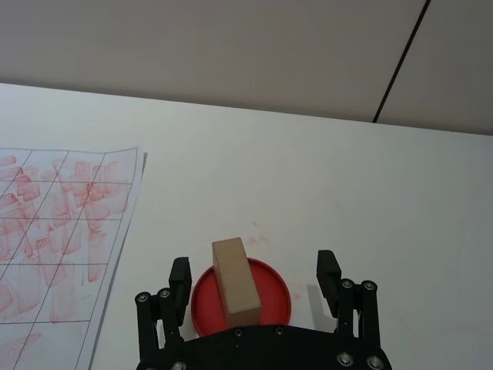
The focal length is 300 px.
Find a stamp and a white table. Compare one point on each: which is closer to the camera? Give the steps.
Stamp: pixel (233, 281), depth ≈ 16.7 cm
White table: pixel (347, 193), depth ≈ 29.2 cm
Comparison: 16.7 < 29.2
Closer: stamp
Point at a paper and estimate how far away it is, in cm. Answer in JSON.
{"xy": [54, 223], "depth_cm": 23.2}
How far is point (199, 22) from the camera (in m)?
0.31
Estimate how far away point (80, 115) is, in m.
0.32
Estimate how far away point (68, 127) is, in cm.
30.5
